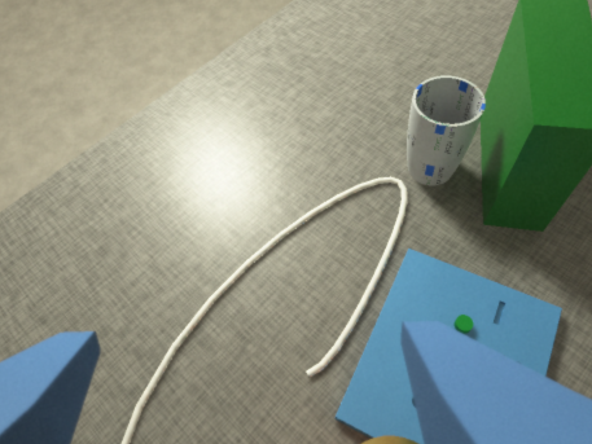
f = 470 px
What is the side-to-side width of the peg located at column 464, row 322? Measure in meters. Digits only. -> 0.013
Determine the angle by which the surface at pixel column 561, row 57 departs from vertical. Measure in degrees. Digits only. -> 90
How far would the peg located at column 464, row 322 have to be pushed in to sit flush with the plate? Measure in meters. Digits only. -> 0.006
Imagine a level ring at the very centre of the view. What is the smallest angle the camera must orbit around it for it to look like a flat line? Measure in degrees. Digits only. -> 59
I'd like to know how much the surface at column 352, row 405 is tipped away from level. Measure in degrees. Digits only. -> 0
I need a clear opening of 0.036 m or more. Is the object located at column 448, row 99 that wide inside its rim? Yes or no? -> Yes
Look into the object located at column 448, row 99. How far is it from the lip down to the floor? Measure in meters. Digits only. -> 0.081
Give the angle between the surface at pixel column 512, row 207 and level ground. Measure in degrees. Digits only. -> 90
